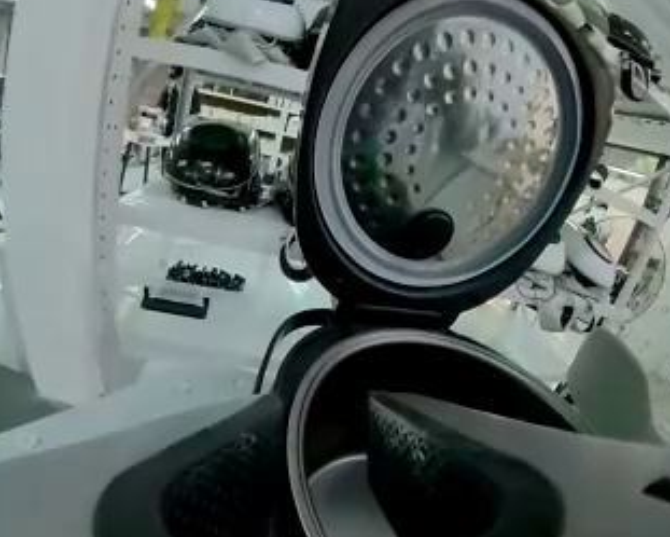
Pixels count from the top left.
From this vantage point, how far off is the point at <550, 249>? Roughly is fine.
107 centimetres
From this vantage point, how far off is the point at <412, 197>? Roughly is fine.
25 centimetres
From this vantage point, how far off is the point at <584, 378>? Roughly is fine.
89 centimetres
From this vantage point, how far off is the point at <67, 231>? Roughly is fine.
69 centimetres
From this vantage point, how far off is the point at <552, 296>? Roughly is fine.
108 centimetres
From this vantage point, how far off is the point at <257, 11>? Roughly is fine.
62 centimetres
